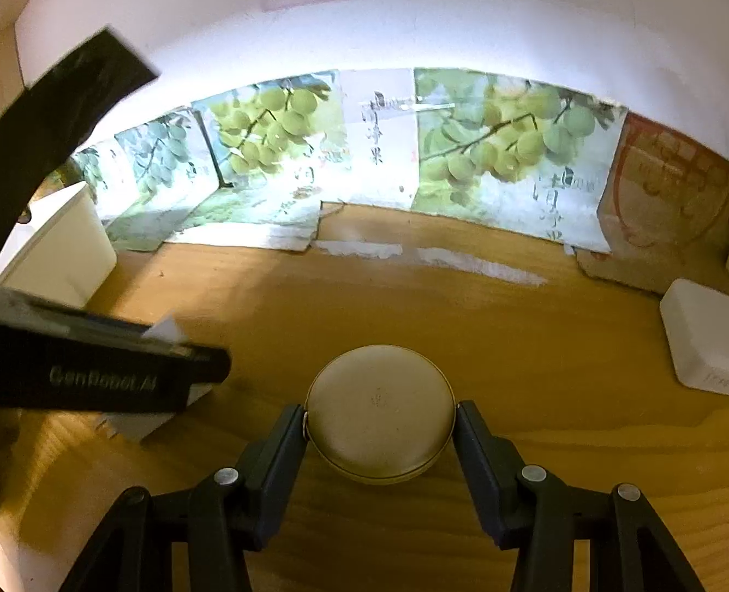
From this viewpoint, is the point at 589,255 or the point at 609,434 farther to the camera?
the point at 589,255

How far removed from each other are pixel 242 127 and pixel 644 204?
35.9cm

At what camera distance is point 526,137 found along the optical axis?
209mm

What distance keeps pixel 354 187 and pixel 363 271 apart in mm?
108

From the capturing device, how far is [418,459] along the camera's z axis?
92mm

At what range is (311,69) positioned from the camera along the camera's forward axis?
219mm

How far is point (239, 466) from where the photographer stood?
7.4 cm

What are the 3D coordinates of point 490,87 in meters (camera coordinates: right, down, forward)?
(0.085, -0.148, 0.191)

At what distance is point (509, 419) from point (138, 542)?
0.466ft

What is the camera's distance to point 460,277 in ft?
0.64

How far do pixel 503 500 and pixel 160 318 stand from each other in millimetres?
222

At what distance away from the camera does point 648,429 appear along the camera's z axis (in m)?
0.11

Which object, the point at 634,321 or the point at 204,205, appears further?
the point at 204,205

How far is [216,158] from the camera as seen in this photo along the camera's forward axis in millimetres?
305

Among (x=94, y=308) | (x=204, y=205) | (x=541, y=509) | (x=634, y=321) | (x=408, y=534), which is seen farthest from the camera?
(x=204, y=205)

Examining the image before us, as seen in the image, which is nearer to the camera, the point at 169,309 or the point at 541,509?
the point at 541,509

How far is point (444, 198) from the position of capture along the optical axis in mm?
255

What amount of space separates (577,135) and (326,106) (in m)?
0.19

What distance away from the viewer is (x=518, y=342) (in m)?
0.16

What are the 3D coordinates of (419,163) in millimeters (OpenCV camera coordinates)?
(43, -109, 258)

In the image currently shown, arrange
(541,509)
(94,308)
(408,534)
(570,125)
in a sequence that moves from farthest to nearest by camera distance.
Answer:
1. (94,308)
2. (570,125)
3. (408,534)
4. (541,509)

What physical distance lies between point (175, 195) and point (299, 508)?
35.7 centimetres

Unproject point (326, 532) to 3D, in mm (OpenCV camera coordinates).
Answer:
(-16, 90, 106)
